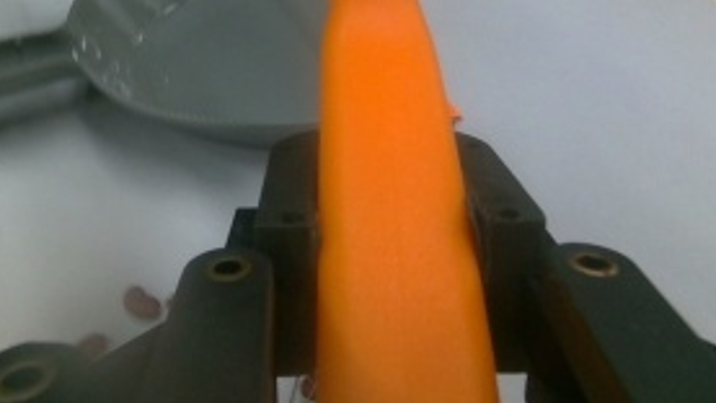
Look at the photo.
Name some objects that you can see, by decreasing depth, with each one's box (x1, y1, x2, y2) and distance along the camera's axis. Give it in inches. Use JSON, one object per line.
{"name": "brown bean", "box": [121, 284, 163, 320], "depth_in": 7.6}
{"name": "brown bean", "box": [75, 333, 111, 359], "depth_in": 7.2}

